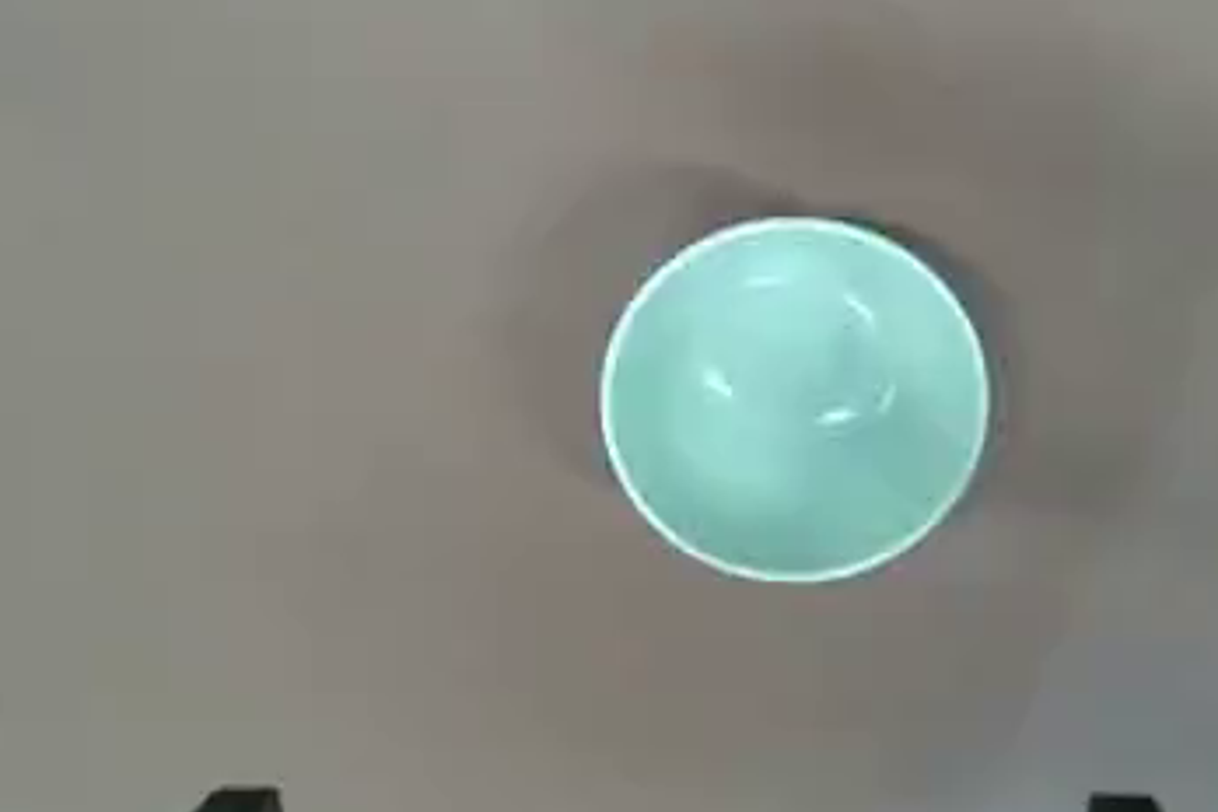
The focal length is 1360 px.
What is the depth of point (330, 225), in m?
0.459
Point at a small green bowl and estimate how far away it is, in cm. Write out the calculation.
Location: (796, 400)
Endpoints: (600, 400), (988, 400)
Apparent size = 988 - 600 = 388 px
Physical size: about 12.4 cm
Depth = focal length * physical size / apparent size = 1360 * 12.4 / 388 = 43.5 cm
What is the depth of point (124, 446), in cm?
48.4
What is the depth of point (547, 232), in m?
0.460
